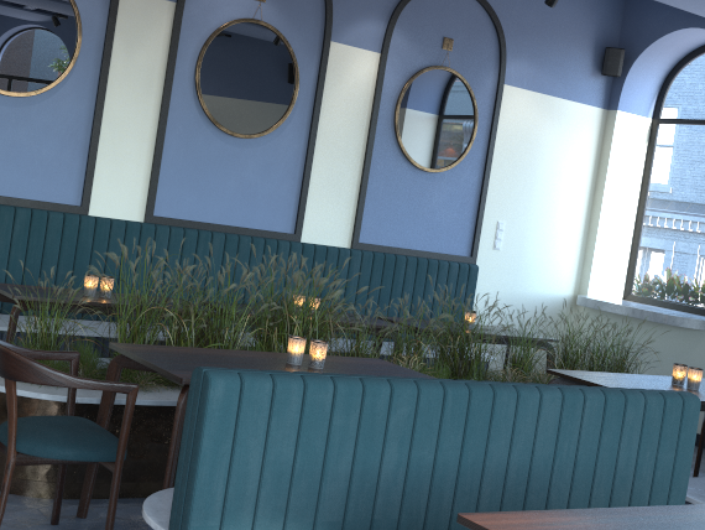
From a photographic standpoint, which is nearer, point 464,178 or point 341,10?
point 341,10

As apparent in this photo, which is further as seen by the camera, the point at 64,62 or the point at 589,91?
the point at 589,91

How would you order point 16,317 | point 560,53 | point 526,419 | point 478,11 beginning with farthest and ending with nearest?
point 560,53 → point 478,11 → point 16,317 → point 526,419

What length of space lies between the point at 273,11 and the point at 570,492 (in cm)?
489

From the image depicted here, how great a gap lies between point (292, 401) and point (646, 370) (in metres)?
6.74

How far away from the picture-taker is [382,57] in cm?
849

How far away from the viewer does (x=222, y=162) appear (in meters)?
7.82

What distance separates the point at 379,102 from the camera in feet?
28.0

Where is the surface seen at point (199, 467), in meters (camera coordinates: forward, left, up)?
(3.11, 0.43, -0.57)

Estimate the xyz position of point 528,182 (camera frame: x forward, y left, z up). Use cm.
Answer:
(958, -152, 71)

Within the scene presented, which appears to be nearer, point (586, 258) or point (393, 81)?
point (393, 81)

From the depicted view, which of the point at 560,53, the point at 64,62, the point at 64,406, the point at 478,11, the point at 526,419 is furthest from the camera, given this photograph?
the point at 560,53

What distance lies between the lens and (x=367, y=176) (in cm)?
856

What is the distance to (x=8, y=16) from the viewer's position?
22.2 feet

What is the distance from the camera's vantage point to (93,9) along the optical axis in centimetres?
711

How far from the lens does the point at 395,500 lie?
3.54m

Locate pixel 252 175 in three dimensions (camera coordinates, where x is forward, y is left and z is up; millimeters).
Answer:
(7987, 730, 657)

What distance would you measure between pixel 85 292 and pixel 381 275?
3.13 m

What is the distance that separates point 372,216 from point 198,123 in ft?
5.60

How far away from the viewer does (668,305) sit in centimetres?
991

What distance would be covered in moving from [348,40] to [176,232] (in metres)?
2.03

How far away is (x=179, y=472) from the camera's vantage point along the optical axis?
10.4ft

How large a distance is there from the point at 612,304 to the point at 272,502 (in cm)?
660
